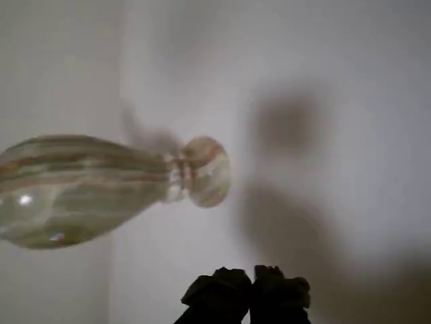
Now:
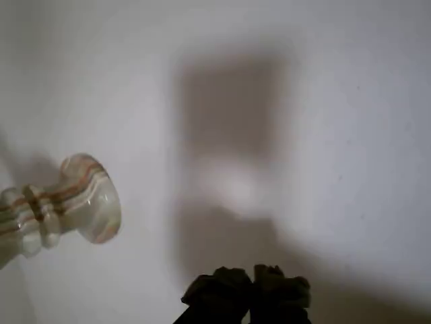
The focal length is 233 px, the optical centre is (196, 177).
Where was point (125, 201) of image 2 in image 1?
[238, 177]
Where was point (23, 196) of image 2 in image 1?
[175, 158]
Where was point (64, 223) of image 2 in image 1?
[193, 184]
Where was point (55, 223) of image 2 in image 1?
[190, 182]
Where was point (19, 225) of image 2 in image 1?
[171, 177]
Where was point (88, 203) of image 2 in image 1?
[209, 173]
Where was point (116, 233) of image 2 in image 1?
[222, 200]
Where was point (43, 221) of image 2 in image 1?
[183, 178]
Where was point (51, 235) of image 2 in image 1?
[184, 190]
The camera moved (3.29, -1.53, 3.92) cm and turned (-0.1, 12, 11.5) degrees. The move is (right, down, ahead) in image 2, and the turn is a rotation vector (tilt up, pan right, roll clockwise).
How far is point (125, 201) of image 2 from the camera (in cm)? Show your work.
Match in image 1: (238, 177)
Lens distortion: small
Corrected for the turn = (238, 177) rotated by (0.1, -12, -11.5) degrees = (188, 173)
Shift in x = 188 - 125 = 63 px
Pixels from centre = 188 - 196 = -8 px
Depth = (focal length × move right - pixels from centre × move ahead) / shift = (233 × 3.29 - (-8) × 3.92) / 63 = (766.57 - (-31.36)) / 63 = 797.93 / 63 = 12.7 cm
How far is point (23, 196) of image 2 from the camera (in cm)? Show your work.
Match in image 1: (175, 158)
Lens distortion: small
Corrected for the turn = (175, 158) rotated by (0.1, -12, -11.5) degrees = (121, 167)
Shift in x = 121 - 23 = 98 px
Pixels from centre = 121 - 196 = -75 px
Depth = (focal length × move right - pixels from centre × move ahead) / shift = (233 × 3.29 - (-75) × 3.92) / 98 = (766.57 - (-294)) / 98 = 1060.57 / 98 = 10.8 cm
